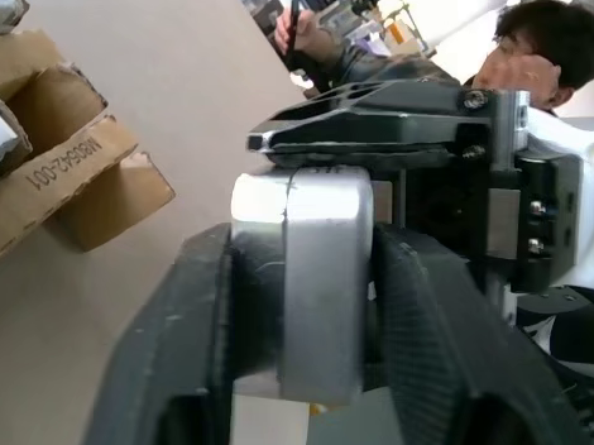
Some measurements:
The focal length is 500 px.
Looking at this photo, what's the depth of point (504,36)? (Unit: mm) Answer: 994 millimetres
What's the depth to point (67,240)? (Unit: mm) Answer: 208 millimetres
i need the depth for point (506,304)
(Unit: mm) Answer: 163 millimetres
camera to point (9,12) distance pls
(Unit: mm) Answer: 170 millimetres
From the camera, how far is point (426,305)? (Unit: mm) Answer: 74 millimetres
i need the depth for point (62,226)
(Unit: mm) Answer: 209 millimetres
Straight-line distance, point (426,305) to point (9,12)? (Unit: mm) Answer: 180 millimetres
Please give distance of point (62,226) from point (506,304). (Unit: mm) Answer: 175 millimetres
